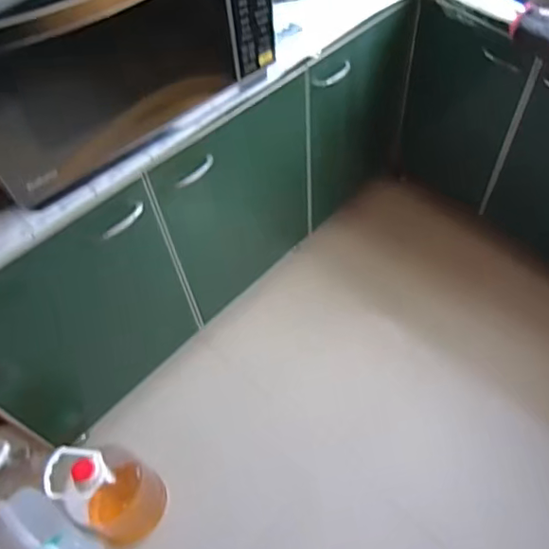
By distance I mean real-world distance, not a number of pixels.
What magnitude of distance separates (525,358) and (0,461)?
1.41 m

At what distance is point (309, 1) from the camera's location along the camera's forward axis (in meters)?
1.16

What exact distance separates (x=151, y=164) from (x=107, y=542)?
0.83 m

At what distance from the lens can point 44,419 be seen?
1.35 metres

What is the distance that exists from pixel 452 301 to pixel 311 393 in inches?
23.01

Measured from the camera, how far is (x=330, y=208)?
1.58 metres

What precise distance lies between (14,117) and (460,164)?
1.18m

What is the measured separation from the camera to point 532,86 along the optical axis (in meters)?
1.17

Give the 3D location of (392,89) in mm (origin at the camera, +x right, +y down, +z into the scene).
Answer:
(339, -518, 1433)

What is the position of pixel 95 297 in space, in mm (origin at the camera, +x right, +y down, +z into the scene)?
(-423, 53, 1410)

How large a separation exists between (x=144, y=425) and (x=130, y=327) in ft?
0.85

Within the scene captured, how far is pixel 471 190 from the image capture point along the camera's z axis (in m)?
1.54

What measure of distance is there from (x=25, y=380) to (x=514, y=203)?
4.347 ft

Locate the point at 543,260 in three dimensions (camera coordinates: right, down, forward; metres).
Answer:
(0.828, -0.044, 1.511)

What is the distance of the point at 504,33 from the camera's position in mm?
1102

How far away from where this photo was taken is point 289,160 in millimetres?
1263

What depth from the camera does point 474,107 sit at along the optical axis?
133.6 cm

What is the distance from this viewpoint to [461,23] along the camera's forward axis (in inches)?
46.40
